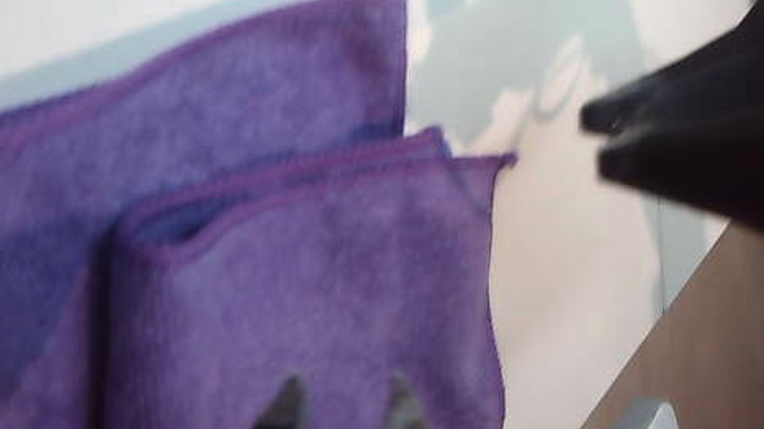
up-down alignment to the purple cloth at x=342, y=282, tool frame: down by 60 mm
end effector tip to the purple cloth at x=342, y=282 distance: 109 mm
